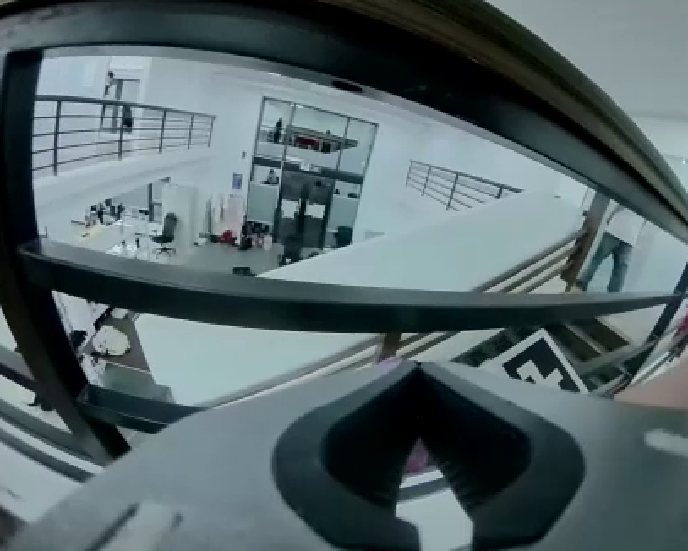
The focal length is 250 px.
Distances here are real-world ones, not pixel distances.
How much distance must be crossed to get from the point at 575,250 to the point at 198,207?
8555mm

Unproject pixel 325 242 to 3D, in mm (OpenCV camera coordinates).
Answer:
(-614, -1049, 8318)

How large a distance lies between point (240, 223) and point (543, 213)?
7.493m

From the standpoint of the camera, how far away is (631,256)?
7.764ft

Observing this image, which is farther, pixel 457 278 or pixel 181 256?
pixel 181 256

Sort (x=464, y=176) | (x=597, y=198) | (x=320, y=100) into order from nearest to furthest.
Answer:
(x=597, y=198) < (x=464, y=176) < (x=320, y=100)

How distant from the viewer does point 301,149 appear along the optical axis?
7.004m

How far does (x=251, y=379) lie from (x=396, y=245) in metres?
1.739

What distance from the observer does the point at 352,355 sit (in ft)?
7.278

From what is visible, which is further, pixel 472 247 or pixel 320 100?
pixel 320 100

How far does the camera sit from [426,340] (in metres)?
2.218

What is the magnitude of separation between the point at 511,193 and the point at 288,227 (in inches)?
254.97

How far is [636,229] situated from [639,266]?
1.959ft

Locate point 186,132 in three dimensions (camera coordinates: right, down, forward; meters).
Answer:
(-3.738, -3.030, 5.092)

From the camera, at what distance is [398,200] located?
764.4 centimetres

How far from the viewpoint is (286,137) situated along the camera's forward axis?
6.810m

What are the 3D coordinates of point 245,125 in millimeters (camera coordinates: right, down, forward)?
(-2853, -3919, 6310)

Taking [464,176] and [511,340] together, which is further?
[464,176]

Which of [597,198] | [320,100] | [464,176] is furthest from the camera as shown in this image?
[320,100]

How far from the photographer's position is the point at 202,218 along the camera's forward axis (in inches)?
284.86

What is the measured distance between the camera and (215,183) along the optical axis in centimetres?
686.2

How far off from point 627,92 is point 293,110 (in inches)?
293.75

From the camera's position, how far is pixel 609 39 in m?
1.034
